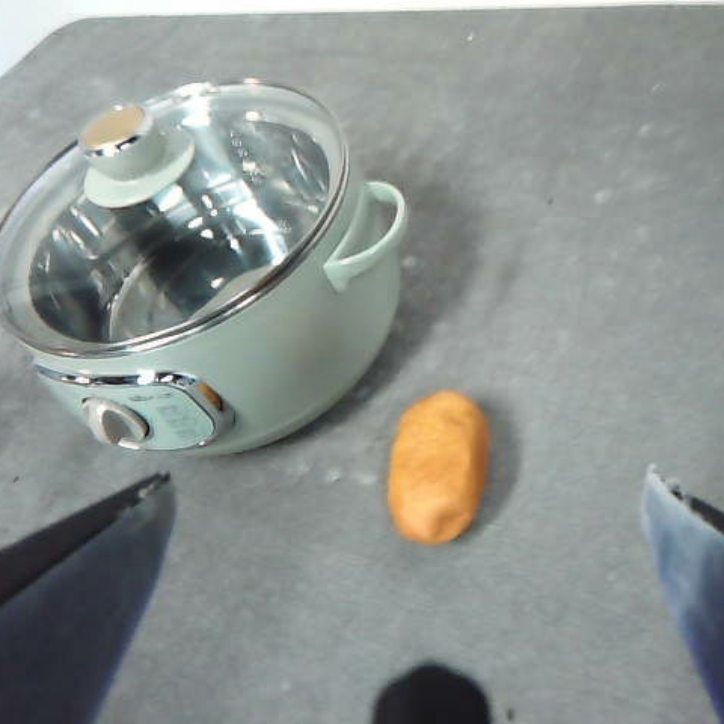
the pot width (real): 23 cm
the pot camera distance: 38 cm
